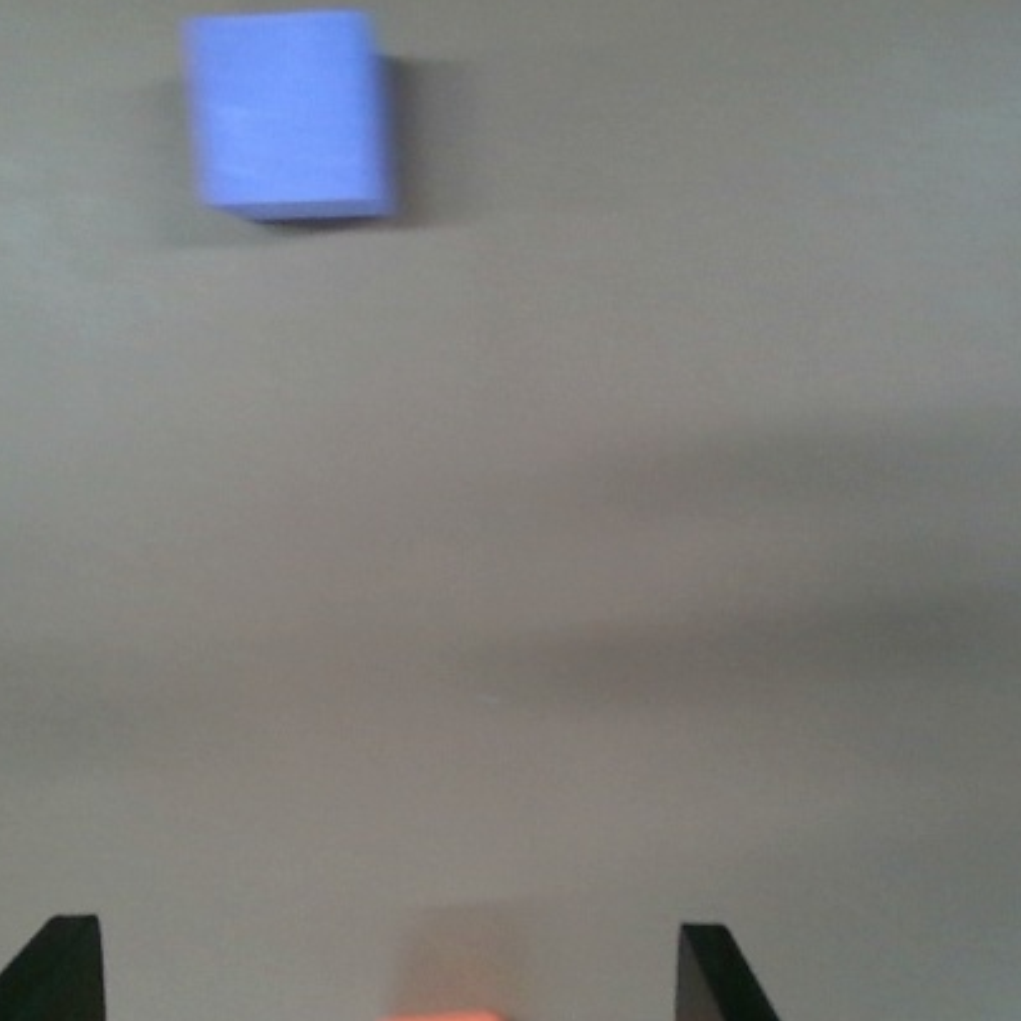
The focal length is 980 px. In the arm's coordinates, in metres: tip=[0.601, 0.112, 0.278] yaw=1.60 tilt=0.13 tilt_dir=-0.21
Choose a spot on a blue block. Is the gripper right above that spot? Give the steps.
Blue block: pixel (291, 89)
Spot straight below the gripper: (451, 564)
Error right in the image ≈ -0.050 m
Error up in the image ≈ 0.182 m
Image right, in the arm's axes = (cos(yaw), sin(yaw)) = (cos(1.60), sin(1.60)) = (-0.029, 1.000)
Image up, in the arm's axes = (-sin(yaw), cos(yaw)) = (-1.000, -0.029)
Move = error right × image right + error up × image up = -0.050 × (-0.029, 1.000) + 0.182 × (-1.000, -0.029) = (-0.181, -0.055) m
Goal = tip + move = (0.601, 0.112) + (-0.181, -0.055) = (0.420, 0.057) m
Distance to move = √((-0.181)² + (-0.055)²) = 0.189 m
Lined up (within 0.02 m)? 0.189 ≥ 0.02, so no
